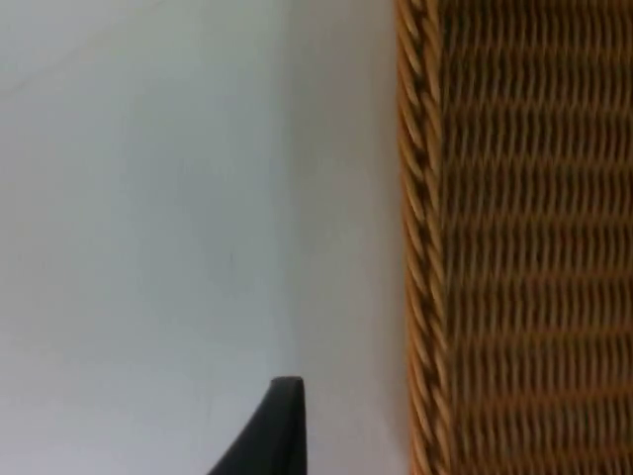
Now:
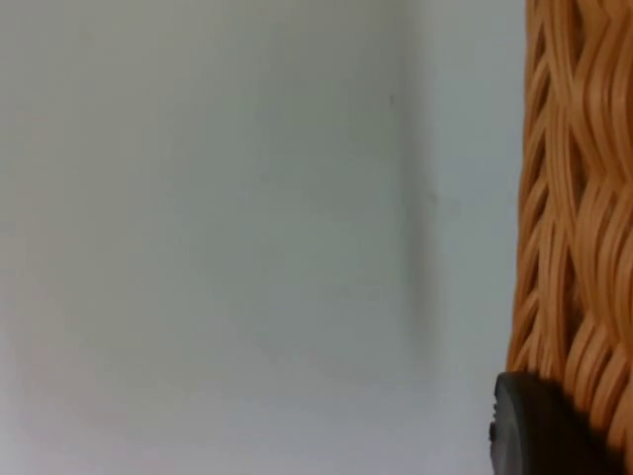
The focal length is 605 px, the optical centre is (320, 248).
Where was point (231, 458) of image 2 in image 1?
out of view
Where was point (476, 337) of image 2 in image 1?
out of view
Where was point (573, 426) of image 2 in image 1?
on the gripper
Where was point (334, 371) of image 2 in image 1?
out of view
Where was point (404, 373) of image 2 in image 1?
out of view
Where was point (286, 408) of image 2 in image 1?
out of view
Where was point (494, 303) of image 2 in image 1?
out of view
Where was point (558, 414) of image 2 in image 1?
on the gripper
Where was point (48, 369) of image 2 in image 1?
out of view
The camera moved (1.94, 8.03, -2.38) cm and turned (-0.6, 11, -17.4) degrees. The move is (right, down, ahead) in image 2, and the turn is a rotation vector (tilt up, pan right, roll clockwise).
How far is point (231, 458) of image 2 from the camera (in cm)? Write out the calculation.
In image 1: out of view, so can't triangulate
Depth ~ 31.3 cm
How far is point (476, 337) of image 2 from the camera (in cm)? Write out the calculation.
In image 1: out of view, so can't triangulate
Depth ~ 36.4 cm
